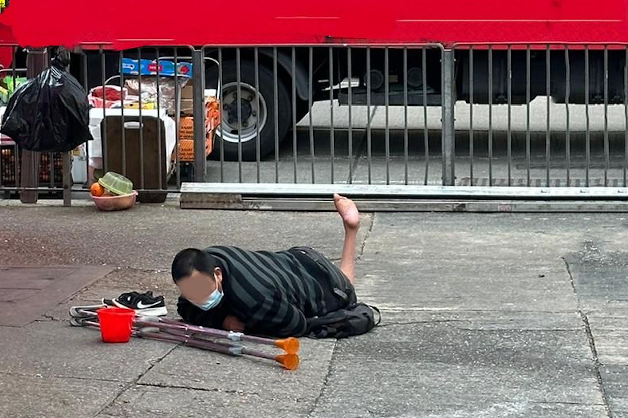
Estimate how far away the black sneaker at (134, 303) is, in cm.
766.4
